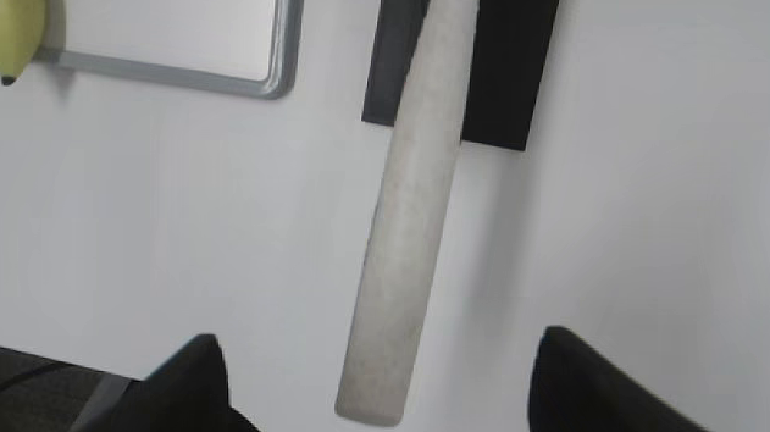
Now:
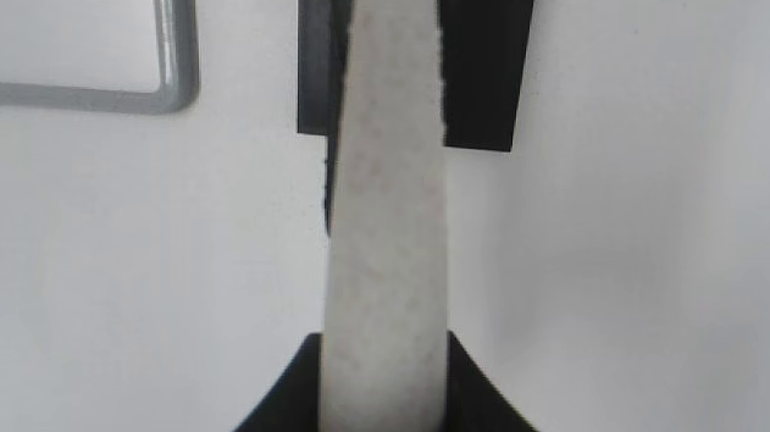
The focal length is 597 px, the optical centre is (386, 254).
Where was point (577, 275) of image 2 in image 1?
[573, 257]
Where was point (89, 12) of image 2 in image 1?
[223, 17]
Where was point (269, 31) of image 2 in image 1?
[352, 43]
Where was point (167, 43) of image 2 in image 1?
[276, 44]
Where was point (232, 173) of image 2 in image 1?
[308, 150]
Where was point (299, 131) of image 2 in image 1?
[363, 119]
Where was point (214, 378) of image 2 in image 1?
[266, 322]
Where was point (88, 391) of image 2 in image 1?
[160, 324]
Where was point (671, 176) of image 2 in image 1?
[651, 180]
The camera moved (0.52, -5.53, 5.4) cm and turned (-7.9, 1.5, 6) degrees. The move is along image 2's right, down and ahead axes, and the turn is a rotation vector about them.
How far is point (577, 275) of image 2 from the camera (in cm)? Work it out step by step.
In image 1: (573, 257)
Lens distortion: small
With the camera's turn undone = (573, 257) rotated by (7.9, -1.5, -6) degrees = (553, 156)
Shift in y = 156 - 275 = -119 px
Pixels from centre = 156 - 254 = -98 px
Depth = (focal length * move down - pixels from centre * move ahead) / shift = (597 * (-5.53) - (-98) * 5.4) / (-119) = (-3301.41 - (-529.2)) / (-119) = -2772.21 / (-119) = 23.3 cm
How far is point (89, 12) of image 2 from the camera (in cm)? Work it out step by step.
In image 1: (223, 17)
Lens distortion: small
With the camera's turn undone = (223, 17) rotated by (7.9, -1.5, -6) degrees = (164, -66)
Shift in y = -66 - 12 = -78 px
Pixels from centre = -66 - 254 = -320 px
Depth = (focal length * move down - pixels from centre * move ahead) / shift = (597 * (-5.53) - (-320) * 5.4) / (-78) = (-3301.41 - (-1728)) / (-78) = -1573.41 / (-78) = 20.2 cm
